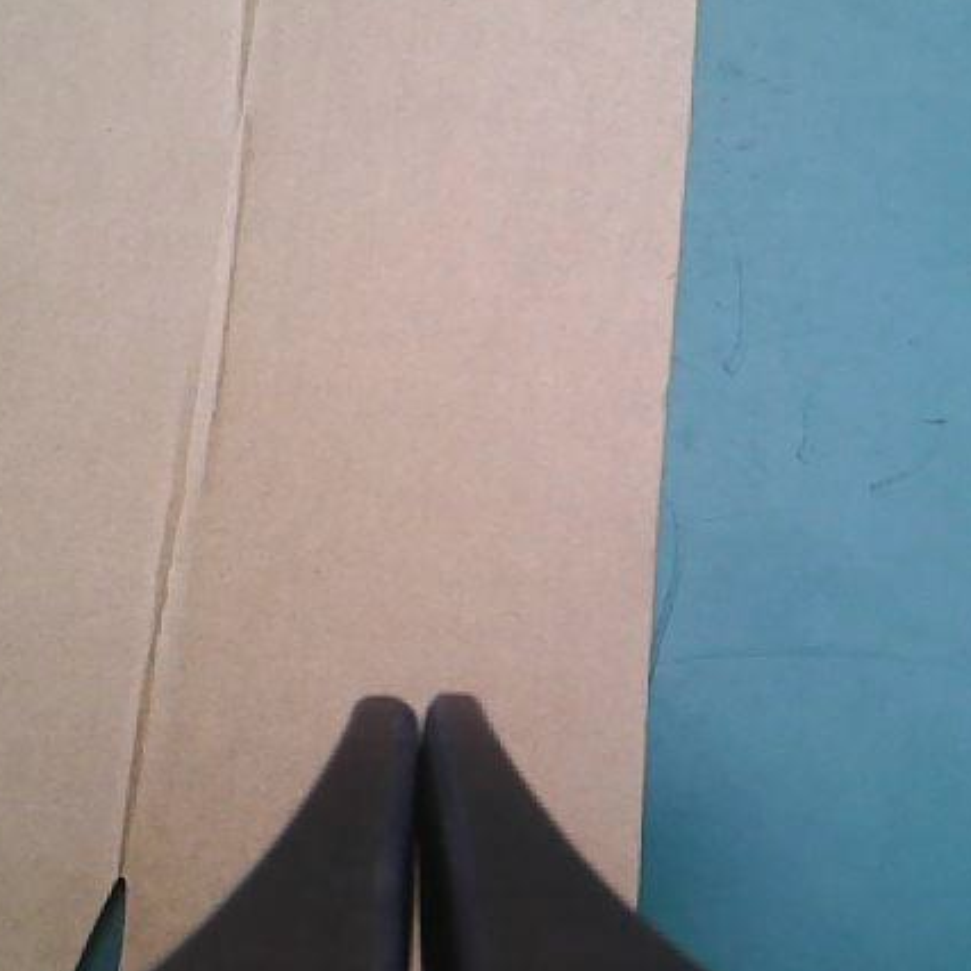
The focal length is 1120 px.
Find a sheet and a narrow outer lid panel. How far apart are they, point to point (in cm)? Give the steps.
Sheet: pixel (903, 444), depth ≈ 22.9 cm
Narrow outer lid panel: pixel (449, 399), depth ≈ 23.7 cm
Difference across the image ≈ 9.2 cm
Depth difference = 23.7 - 22.9 = 0.8 cm
Total distance = sqrt(difference across the image^2 + depth difference^2) = sqrt(9.2^2 + 0.8^2) = 9.2 cm
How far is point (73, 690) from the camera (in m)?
0.229
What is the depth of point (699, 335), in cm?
23.7
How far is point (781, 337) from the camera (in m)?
0.235
